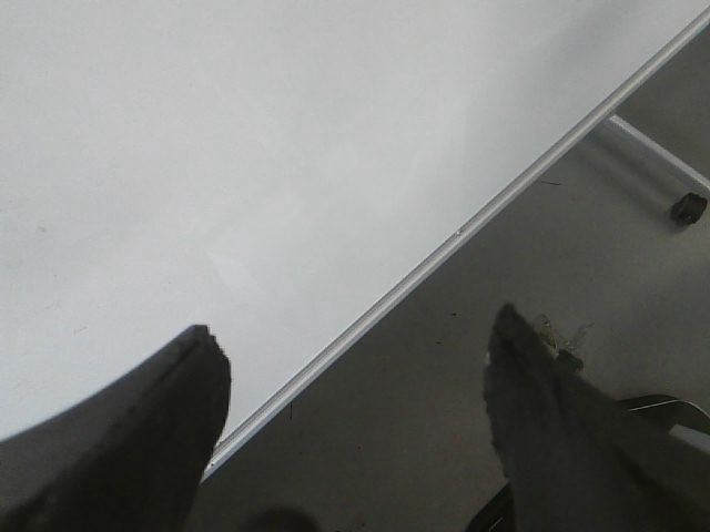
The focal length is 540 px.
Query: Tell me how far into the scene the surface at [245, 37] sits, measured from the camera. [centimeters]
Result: 31.7cm
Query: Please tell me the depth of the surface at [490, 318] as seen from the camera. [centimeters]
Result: 114.4cm
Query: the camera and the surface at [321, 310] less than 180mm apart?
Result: No
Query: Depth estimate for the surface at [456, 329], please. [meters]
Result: 1.143m
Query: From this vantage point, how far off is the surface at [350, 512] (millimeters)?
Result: 1034mm
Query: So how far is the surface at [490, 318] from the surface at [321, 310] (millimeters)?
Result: 780mm
